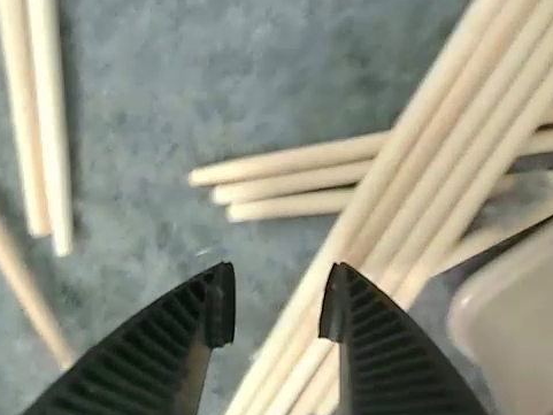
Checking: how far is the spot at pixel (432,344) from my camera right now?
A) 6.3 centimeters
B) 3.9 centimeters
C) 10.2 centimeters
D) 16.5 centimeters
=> C
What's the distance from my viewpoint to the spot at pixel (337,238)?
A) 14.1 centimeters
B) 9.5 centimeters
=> A
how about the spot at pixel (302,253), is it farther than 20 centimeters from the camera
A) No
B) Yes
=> A
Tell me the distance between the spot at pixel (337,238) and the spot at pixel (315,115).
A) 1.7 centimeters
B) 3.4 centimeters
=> B
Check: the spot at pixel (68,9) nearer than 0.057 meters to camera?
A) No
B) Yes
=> A
